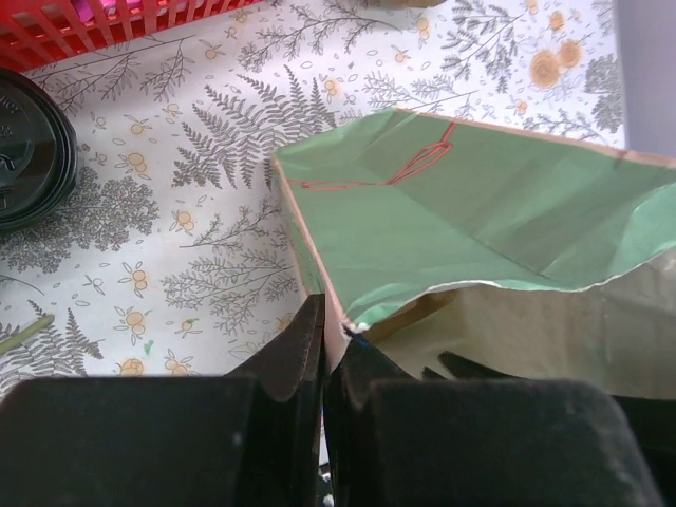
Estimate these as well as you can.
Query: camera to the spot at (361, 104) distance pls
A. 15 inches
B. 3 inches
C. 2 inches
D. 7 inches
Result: A.
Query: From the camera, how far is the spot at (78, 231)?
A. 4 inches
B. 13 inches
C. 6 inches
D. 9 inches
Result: B.
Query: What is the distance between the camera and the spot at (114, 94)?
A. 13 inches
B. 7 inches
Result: A.
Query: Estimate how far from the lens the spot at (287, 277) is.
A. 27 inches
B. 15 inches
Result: B.
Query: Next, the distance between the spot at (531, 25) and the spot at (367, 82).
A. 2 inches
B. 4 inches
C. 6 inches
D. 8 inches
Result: D.
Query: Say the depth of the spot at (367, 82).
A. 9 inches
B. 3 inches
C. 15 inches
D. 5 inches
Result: C.
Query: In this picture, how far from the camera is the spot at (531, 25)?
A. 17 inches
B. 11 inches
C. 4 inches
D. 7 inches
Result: A.
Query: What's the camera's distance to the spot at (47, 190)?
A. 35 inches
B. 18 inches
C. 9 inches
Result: C.
